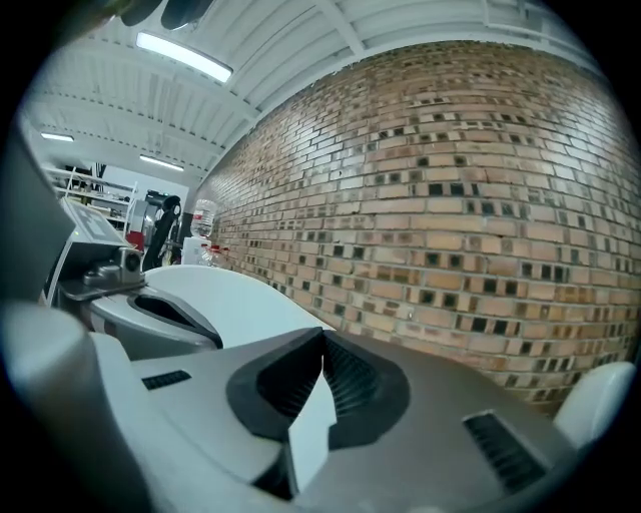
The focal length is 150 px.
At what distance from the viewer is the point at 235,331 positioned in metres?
0.646

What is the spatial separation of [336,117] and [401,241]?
830mm

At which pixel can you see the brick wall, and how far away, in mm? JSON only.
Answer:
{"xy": [451, 200], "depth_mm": 388}

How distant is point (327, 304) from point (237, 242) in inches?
39.63

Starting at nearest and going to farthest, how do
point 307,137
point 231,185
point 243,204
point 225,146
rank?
1. point 307,137
2. point 243,204
3. point 231,185
4. point 225,146

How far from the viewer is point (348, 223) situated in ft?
1.998

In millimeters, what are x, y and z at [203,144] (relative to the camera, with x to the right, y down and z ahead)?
(-2516, -2299, 2286)

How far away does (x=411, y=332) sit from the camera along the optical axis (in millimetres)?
420

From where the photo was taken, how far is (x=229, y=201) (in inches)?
59.53

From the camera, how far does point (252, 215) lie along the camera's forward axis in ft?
3.607

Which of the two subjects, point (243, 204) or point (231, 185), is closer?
point (243, 204)

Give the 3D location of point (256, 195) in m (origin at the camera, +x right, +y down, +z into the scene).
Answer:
(-0.523, -0.457, 1.109)

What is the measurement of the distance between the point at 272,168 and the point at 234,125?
226.4 centimetres

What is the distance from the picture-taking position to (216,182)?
84.80 inches

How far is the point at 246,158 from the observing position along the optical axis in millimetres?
1429

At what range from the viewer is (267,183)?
40.72 inches

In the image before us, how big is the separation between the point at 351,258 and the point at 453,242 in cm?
36.0

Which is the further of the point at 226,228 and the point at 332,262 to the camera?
the point at 226,228
